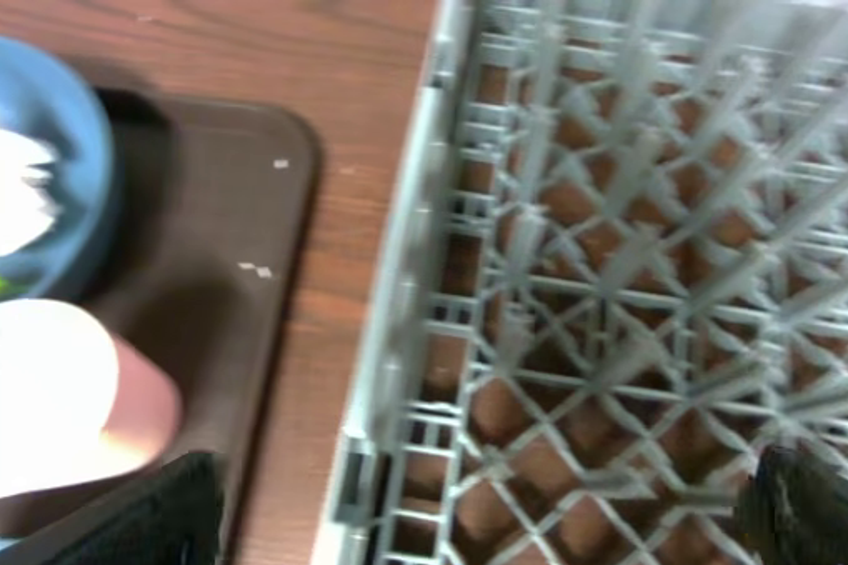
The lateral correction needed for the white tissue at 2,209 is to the left.
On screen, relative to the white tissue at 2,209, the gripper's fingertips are lower.
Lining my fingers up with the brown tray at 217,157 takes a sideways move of 0.167 m to the left.
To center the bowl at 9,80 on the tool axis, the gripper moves 0.279 m to the left and 0.056 m up.
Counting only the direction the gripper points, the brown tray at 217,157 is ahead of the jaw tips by 0.276 m.
